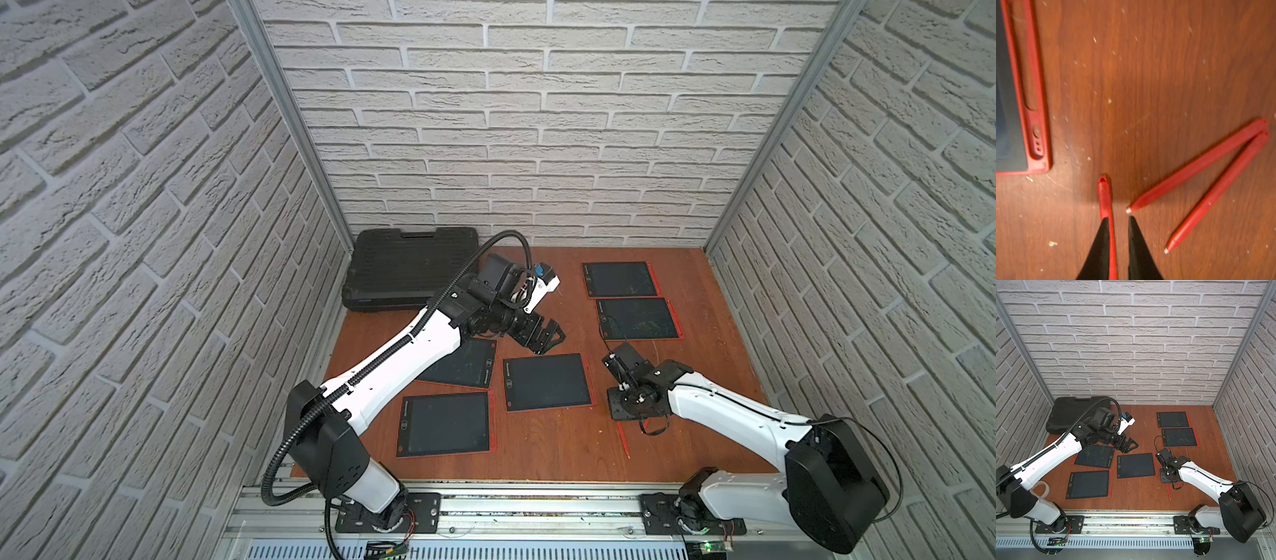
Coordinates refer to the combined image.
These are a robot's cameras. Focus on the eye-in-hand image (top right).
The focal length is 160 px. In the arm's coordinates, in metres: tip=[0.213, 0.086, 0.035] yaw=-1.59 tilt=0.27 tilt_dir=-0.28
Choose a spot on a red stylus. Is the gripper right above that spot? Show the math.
Red stylus: pixel (1105, 198)
Going straight down, the gripper lands at: (1119, 201)
Offset right in the picture ≈ -0.011 m
Offset up in the picture ≈ 0.005 m
Picture right, in the arm's axes = (cos(yaw), sin(yaw)) = (cos(-1.59), sin(-1.59)) = (-0.019, -1.000)
Picture up, in the arm's axes = (-sin(yaw), cos(yaw)) = (1.000, -0.019)
Move = offset right · picture right + offset up · picture up = -0.011 · (-0.019, -1.000) + 0.005 · (1.000, -0.019) = (0.005, 0.011) m
Goal = tip + move = (0.213, 0.086) + (0.005, 0.011) = (0.218, 0.097) m
Length of the move = √(0.005² + 0.011²) = 0.012 m
Lined up (within 0.02 m)? 0.012 < 0.02, so yes
